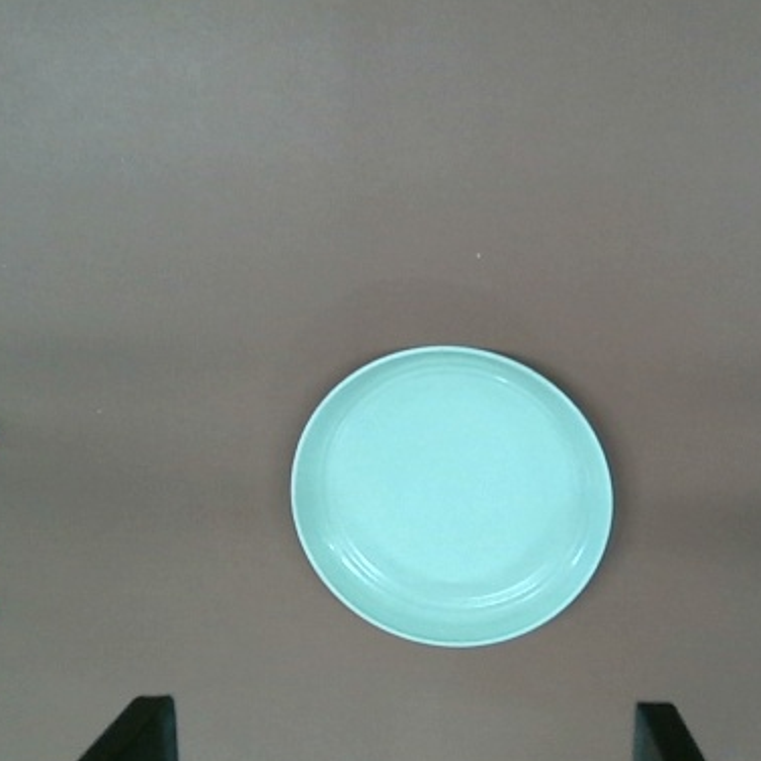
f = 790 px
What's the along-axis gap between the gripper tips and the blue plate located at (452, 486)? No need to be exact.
Around 0.34 m forward.
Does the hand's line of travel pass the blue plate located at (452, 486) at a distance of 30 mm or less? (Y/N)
Y.
